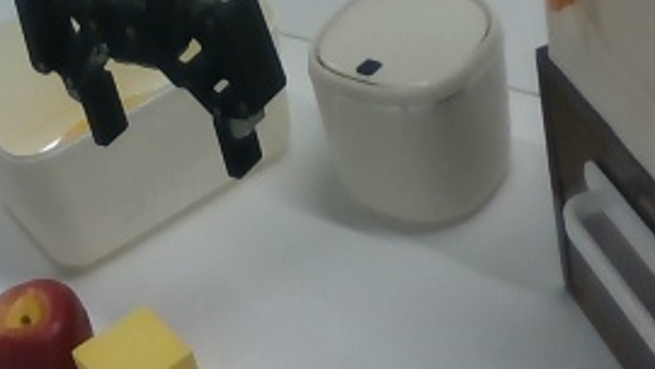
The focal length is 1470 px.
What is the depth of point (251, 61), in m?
0.690
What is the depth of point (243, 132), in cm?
71.8
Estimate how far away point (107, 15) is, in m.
0.726
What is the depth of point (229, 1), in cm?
68.2
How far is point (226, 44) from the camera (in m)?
0.681
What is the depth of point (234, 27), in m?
0.681
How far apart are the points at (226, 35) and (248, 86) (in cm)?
2.9
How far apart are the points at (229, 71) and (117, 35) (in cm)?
6.9
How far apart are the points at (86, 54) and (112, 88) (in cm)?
5.1
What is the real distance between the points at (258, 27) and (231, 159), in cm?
7.4
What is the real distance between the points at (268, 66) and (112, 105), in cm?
12.2
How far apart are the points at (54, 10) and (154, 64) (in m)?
0.077
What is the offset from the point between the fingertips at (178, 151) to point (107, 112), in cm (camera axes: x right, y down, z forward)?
-3.8, -1.9, 2.0
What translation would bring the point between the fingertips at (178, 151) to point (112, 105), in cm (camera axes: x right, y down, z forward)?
-3.5, -2.2, 2.2
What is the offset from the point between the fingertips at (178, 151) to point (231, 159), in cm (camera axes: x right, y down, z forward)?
2.7, -0.1, -4.4
